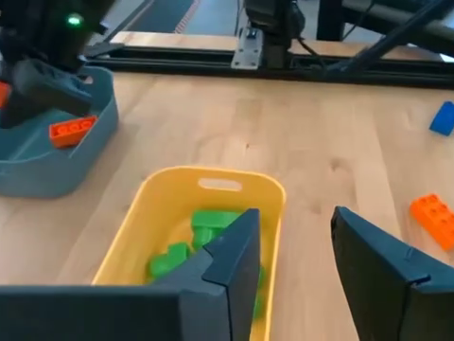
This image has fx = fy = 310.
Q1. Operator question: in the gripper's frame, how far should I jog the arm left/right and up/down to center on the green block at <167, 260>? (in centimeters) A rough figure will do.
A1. 11 to the left and 13 down

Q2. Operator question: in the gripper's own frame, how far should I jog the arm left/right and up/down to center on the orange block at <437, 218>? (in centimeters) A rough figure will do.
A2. 19 to the right and 12 down

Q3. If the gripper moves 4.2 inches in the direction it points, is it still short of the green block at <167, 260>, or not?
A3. yes

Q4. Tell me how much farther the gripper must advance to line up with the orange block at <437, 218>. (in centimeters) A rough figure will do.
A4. 22

